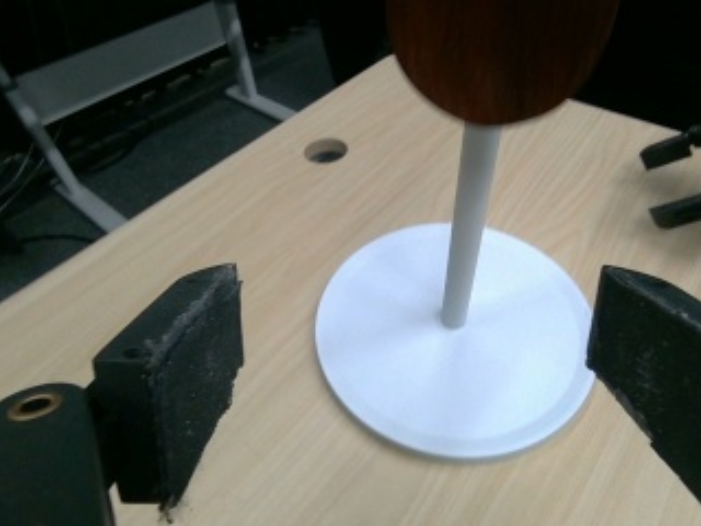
Q: How far is the utensil at pixel column 502, row 53 from me, looking through this camera?
A) 158 mm B) 275 mm C) 481 mm
A: A
Q: How far is the surface at column 653, row 215 from me, looking through this camera?
A) 250 mm B) 160 mm C) 390 mm D) 103 mm
A: C
Q: How far is the surface at column 502, row 202 from me, looking through this camera?
A) 461 mm B) 294 mm C) 724 mm
A: A
